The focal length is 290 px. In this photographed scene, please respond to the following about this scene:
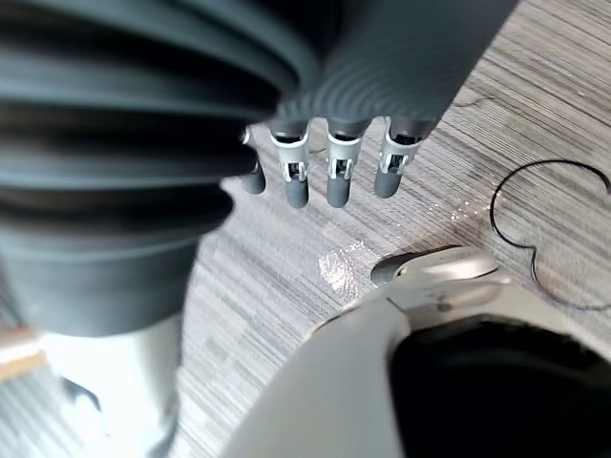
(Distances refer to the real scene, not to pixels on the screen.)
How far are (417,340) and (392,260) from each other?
397 millimetres

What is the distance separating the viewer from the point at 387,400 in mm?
123

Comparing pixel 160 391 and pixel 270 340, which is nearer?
pixel 160 391

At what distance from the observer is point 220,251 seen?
698 millimetres

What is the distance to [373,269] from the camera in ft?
1.943

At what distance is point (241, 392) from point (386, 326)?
0.631 metres

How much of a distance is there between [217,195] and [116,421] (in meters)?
0.107

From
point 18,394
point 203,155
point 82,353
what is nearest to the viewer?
point 203,155

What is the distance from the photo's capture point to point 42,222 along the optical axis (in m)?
0.063

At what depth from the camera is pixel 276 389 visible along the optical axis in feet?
0.461

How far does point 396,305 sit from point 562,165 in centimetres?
52.7

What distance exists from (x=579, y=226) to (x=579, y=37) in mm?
350

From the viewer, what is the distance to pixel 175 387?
126mm

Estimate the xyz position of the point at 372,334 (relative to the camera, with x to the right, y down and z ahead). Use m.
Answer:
(0.044, 0.055, 0.169)

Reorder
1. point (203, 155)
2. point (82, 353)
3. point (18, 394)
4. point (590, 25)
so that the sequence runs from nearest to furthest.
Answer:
1. point (203, 155)
2. point (82, 353)
3. point (590, 25)
4. point (18, 394)

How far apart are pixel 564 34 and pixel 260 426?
2.595 feet

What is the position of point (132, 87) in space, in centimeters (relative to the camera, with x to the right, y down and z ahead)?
(-2.6, -2.4, 4.5)

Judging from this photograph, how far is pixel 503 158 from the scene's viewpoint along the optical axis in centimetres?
53.5

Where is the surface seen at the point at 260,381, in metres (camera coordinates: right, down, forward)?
(-0.089, 0.333, 0.681)

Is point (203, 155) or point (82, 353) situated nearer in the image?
point (203, 155)

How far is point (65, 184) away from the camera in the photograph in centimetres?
5.3

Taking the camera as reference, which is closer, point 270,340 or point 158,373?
point 158,373

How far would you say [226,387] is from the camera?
27.74 inches
